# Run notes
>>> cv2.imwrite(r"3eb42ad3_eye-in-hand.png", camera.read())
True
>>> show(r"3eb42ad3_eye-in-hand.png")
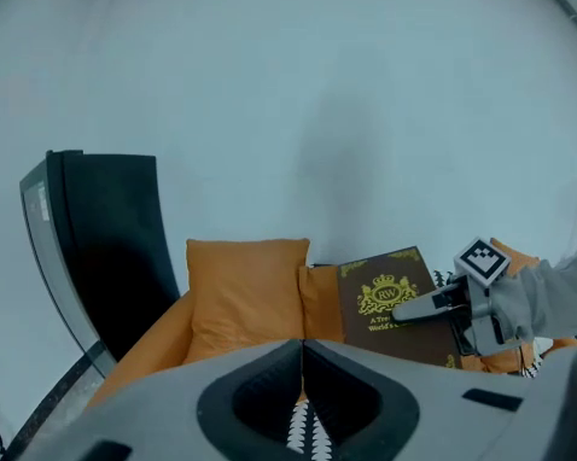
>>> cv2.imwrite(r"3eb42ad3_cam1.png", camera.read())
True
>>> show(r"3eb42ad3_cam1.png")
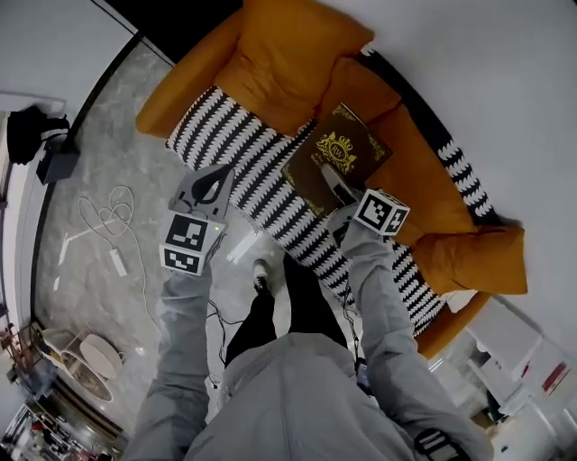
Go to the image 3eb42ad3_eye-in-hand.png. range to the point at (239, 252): 50.9 centimeters
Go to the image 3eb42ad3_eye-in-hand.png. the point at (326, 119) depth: 47.5 centimeters
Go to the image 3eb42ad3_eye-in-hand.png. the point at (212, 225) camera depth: 61.1 centimeters
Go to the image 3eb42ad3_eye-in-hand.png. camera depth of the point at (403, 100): 42.1 centimeters
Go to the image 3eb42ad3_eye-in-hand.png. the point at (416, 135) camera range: 44.1 centimeters
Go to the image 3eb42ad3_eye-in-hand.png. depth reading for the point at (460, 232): 48.4 centimeters
